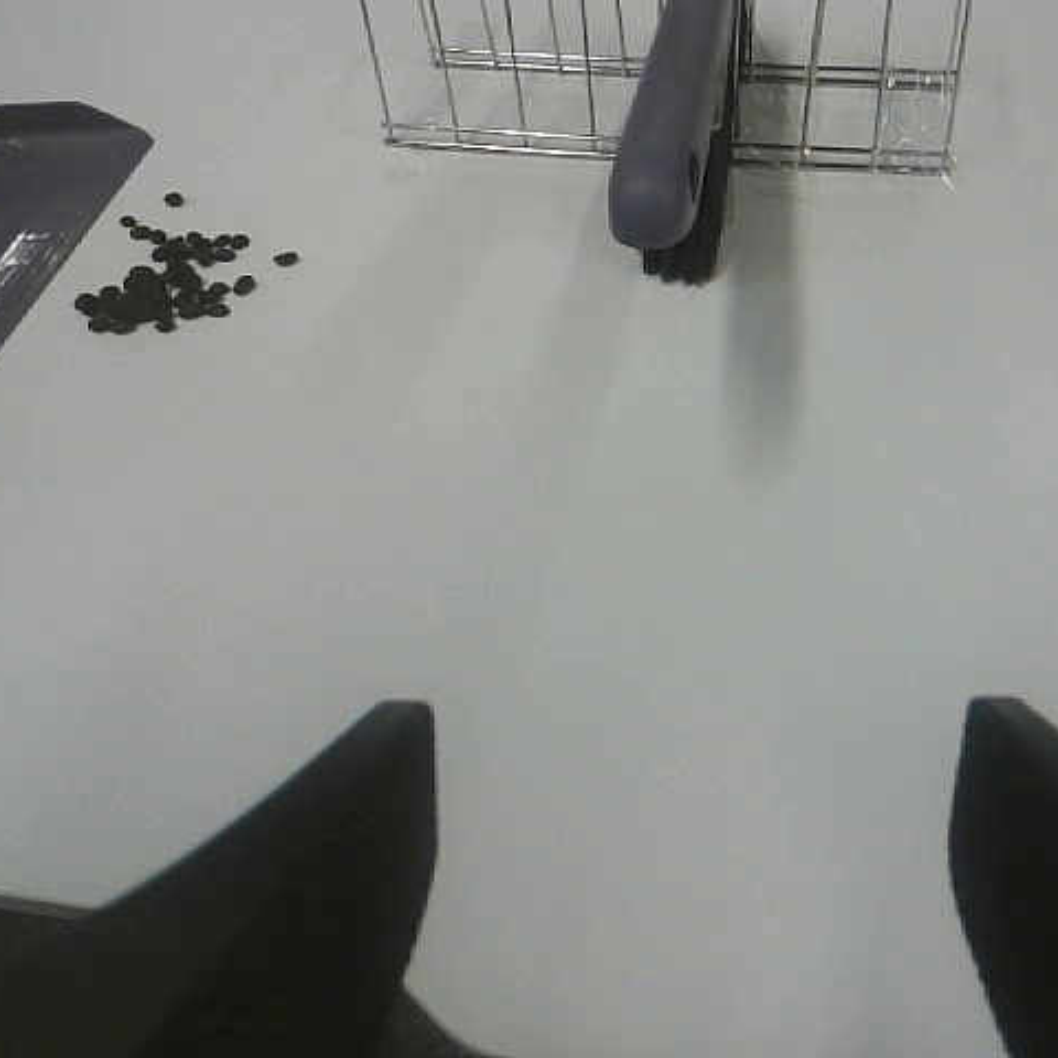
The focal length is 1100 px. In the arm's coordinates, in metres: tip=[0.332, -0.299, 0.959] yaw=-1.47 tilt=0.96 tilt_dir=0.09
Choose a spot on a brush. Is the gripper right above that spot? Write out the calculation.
Brush: pixel (675, 133)
Going straight down, the gripper lands: below the image
Offset right in the image ≈ 0.001 m
Offset up in the image ≈ 0.252 m
Image right, in the arm's axes = (cos(yaw), sin(yaw)) = (cos(-1.47), sin(-1.47)) = (0.101, -0.995)
Image up, in the arm's axes = (-sin(yaw), cos(yaw)) = (0.995, 0.101)
Move = offset right × image right + offset up × image up = 0.001 × (0.101, -0.995) + 0.252 × (0.995, 0.101) = (0.251, 0.024) m
Target = tip + move = (0.332, -0.299) + (0.251, 0.024) = (0.583, -0.275) m
Length of the move = √(0.251² + 0.024²) = 0.252 m
Lined up (within 0.02 m)? 0.252 ≥ 0.02, so no
